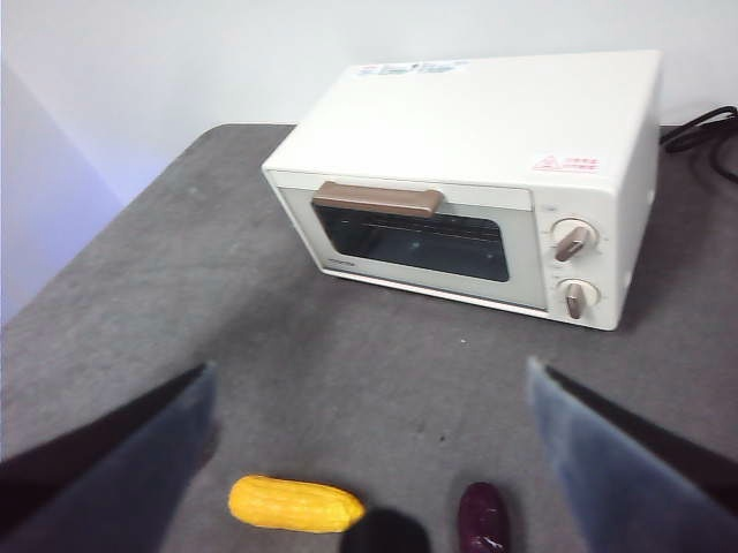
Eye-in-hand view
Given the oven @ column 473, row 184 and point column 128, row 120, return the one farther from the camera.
point column 128, row 120
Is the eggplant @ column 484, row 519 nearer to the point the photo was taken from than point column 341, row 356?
yep
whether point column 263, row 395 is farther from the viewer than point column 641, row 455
yep
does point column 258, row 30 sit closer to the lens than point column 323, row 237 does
nope
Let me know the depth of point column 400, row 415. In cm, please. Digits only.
54.0
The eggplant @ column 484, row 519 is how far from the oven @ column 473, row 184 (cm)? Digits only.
27.3
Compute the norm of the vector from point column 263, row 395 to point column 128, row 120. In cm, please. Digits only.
98.5
